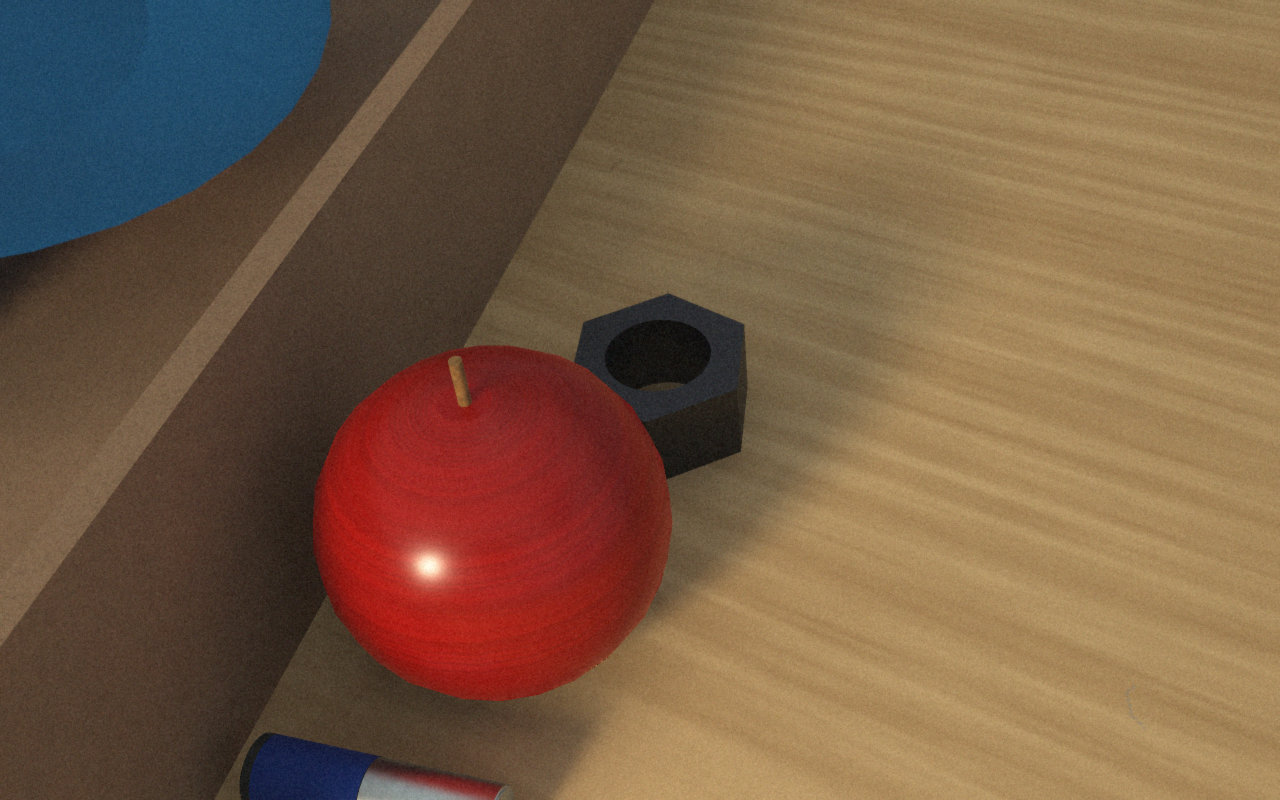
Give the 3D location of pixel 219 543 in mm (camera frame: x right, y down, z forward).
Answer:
(-79, 27, 262)

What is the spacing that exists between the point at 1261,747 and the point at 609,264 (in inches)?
7.94

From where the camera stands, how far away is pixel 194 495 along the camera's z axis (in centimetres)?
25.2

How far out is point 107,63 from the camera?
0.398 m

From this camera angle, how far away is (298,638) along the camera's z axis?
0.297m

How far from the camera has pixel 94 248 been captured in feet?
1.329

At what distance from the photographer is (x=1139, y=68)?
42.8cm

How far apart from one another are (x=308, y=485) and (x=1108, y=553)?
0.169 m

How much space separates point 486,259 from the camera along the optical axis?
0.370 m

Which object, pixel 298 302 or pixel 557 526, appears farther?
pixel 298 302

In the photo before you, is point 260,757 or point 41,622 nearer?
point 41,622

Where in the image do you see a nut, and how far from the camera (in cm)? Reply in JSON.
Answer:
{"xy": [674, 356], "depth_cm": 33.9}

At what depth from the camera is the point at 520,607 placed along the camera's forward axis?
243 millimetres

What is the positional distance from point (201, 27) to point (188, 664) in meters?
0.225

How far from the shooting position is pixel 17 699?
0.213m

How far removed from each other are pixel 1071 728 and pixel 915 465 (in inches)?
2.89

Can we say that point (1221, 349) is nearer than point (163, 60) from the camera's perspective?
Yes

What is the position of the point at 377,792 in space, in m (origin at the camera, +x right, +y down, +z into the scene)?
(-0.048, 0.071, 0.254)
